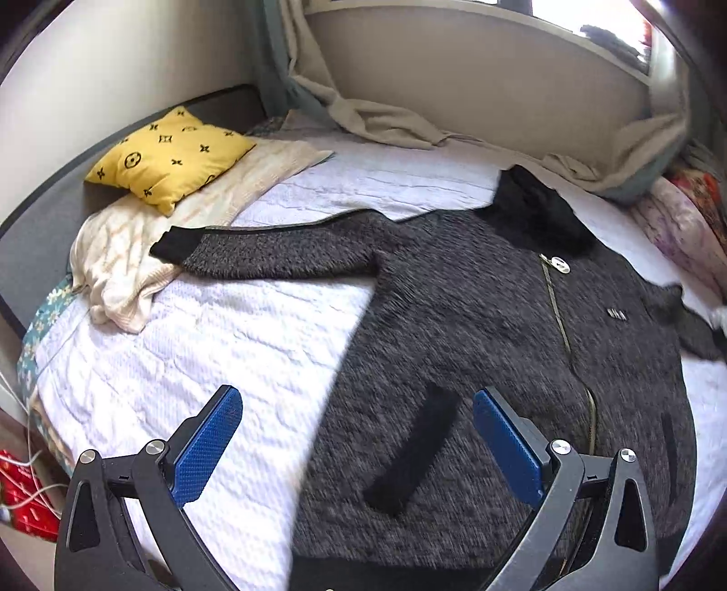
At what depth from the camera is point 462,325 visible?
0.28 m

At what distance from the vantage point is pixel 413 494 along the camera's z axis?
0.560 ft

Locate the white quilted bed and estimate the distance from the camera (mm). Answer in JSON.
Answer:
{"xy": [218, 345], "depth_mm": 274}

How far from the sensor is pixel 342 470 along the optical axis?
183 mm

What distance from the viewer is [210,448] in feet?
0.26

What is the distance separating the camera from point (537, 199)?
0.41 metres

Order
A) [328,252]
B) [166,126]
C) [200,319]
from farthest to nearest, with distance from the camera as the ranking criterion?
[166,126] → [328,252] → [200,319]

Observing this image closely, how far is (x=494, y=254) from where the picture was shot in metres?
0.38

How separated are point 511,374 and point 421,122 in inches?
30.36

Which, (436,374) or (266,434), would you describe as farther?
(436,374)

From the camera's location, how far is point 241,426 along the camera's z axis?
0.21 metres

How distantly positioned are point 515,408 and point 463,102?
898 mm

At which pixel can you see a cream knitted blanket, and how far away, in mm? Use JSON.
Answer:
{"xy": [131, 254], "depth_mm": 338}

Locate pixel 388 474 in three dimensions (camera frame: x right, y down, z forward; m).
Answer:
(0.025, 0.124, 0.182)

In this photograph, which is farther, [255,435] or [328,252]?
[328,252]

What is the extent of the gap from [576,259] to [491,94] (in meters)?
0.64

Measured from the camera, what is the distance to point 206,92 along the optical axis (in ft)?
1.91

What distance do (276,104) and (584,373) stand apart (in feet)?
3.83

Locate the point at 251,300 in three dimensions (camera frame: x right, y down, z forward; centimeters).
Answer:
(-12.3, -1.0, 31.7)
